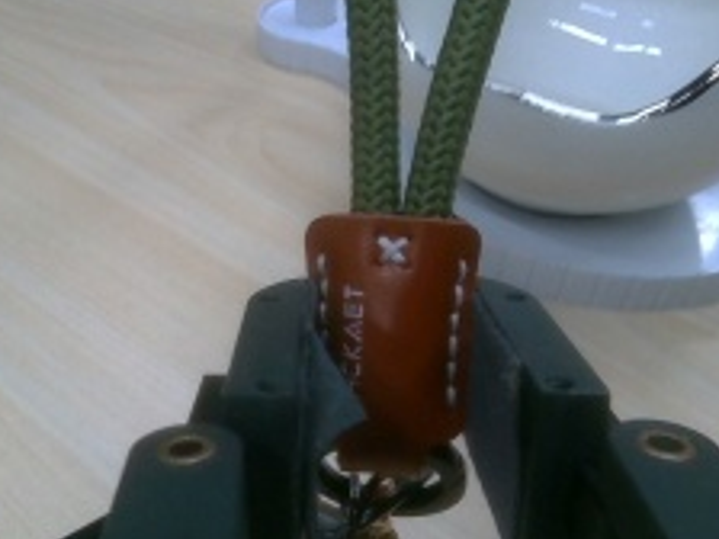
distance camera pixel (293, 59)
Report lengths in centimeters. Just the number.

33.0

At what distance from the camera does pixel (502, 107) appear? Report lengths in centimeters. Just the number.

18.8

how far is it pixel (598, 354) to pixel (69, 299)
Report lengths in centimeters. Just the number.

17.1

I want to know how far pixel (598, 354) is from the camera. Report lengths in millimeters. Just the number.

217

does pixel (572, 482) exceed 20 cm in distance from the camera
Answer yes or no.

no

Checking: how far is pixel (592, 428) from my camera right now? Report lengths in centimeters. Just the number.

7.4

